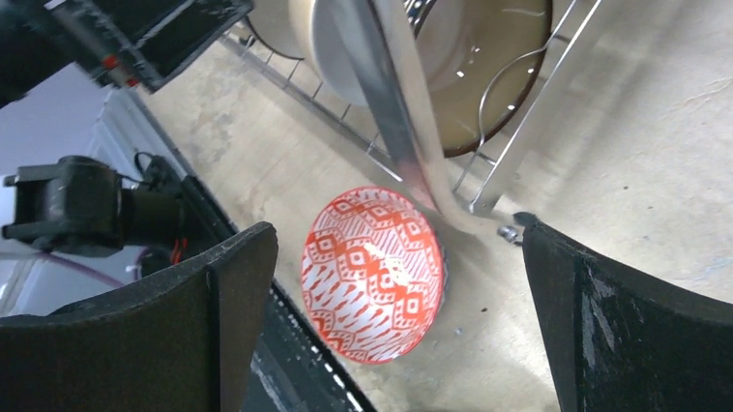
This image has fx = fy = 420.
Taken left-right from the claw, the red-patterned bowl seen at column 373, row 286 is located 2 cm left.
The remaining forward travel before the fingers are even with the red-patterned bowl seen at column 373, row 286 is 6 cm.
